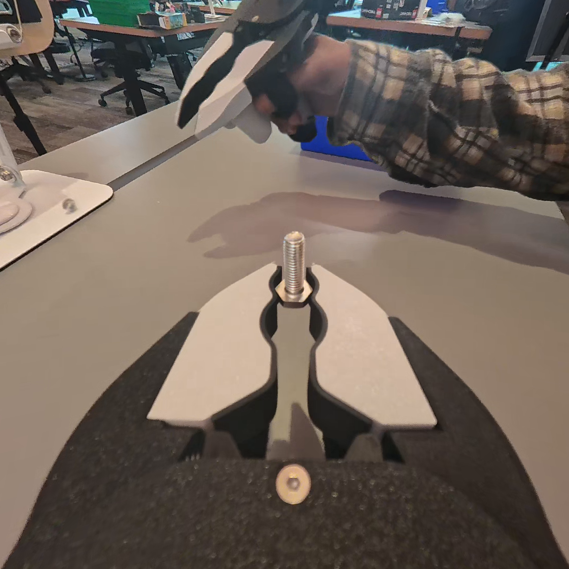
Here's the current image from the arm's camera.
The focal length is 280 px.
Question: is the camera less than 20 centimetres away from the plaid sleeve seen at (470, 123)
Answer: nope

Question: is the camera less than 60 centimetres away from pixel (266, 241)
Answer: yep

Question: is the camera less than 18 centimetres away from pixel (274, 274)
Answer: yep

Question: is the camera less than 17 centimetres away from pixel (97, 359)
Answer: nope

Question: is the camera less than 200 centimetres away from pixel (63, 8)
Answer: nope

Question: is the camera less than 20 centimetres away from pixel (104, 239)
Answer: nope

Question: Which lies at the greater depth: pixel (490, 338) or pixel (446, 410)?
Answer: pixel (490, 338)

